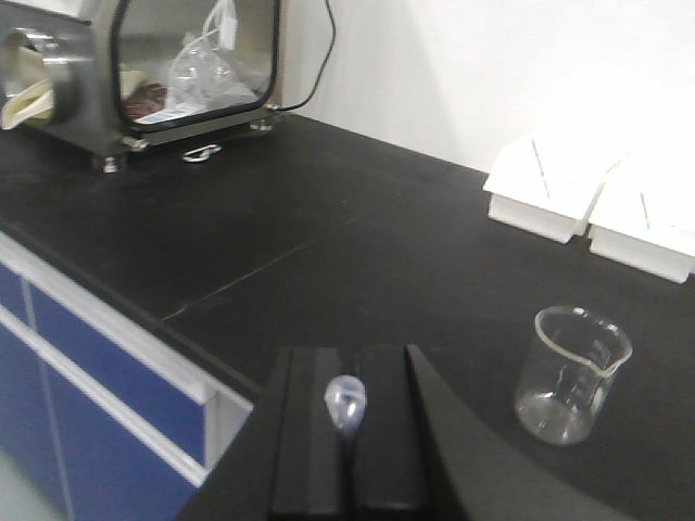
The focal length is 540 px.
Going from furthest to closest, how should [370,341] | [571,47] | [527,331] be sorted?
1. [571,47]
2. [527,331]
3. [370,341]

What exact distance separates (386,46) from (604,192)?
55.2 cm

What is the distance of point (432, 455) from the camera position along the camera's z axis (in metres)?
0.08

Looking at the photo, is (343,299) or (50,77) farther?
(50,77)

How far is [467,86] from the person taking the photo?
103.8cm

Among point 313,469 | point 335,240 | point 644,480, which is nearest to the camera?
point 313,469

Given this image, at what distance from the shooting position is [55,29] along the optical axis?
804 millimetres

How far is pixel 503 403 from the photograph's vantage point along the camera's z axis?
0.51 m

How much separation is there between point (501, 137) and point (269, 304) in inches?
24.85

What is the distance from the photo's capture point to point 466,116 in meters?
1.06

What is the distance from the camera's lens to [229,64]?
1.03m

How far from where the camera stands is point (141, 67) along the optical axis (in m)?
0.92

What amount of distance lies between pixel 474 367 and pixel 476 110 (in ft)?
2.09

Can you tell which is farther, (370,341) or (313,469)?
(370,341)

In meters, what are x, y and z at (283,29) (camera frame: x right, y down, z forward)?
(-0.126, -0.429, 1.080)

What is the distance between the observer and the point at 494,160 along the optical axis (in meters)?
1.05

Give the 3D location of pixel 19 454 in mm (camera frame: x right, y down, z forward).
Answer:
(-671, 433, 1102)

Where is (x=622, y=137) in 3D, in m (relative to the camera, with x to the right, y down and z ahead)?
(0.466, -0.179, 0.912)

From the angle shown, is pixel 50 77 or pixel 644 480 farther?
pixel 50 77

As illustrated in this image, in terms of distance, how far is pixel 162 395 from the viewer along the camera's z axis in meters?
0.66

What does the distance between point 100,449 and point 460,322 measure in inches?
23.75

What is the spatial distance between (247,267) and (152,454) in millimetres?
296

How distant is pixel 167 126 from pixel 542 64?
661 mm
